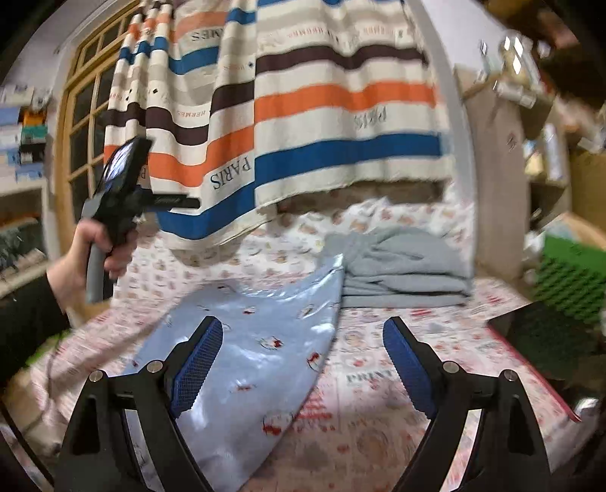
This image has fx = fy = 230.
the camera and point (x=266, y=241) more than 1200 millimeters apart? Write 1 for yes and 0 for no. 0
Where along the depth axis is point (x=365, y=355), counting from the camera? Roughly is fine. Looks like 265 millimeters.
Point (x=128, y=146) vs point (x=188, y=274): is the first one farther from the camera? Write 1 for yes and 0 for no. 0
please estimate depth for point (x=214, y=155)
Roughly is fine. The depth is 464 millimeters.
